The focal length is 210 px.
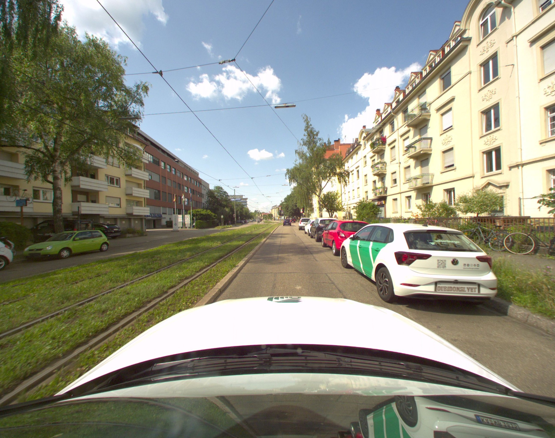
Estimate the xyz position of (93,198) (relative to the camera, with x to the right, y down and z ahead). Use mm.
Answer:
(-23610, -2372, 26119)

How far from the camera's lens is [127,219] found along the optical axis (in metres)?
31.0

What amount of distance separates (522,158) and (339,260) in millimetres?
13206

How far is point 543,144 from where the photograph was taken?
10.9 m

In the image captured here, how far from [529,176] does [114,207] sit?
40.3 meters

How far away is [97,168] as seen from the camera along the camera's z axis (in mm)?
25552

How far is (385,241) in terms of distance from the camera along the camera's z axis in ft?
13.5

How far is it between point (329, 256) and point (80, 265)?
9.63 metres

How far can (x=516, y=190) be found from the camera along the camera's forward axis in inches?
480

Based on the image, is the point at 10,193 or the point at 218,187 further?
the point at 218,187

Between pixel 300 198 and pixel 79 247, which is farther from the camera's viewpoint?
pixel 300 198

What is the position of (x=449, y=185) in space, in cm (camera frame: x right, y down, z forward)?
(1386, -262, 1716)

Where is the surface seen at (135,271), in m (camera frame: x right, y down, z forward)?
(-4.33, 1.59, 6.17)

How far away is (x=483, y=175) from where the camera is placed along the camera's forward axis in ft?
46.6

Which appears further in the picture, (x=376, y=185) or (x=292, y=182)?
(x=376, y=185)

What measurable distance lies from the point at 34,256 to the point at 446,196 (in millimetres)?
27720

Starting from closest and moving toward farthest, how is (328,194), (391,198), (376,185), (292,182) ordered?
(292,182), (391,198), (376,185), (328,194)

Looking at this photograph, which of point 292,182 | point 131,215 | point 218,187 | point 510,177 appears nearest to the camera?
point 510,177

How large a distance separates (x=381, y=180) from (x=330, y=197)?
13216mm

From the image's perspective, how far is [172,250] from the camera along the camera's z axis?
1108 centimetres

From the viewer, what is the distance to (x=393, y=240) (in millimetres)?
3899

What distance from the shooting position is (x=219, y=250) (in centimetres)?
987

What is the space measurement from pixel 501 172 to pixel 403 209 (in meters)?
11.1
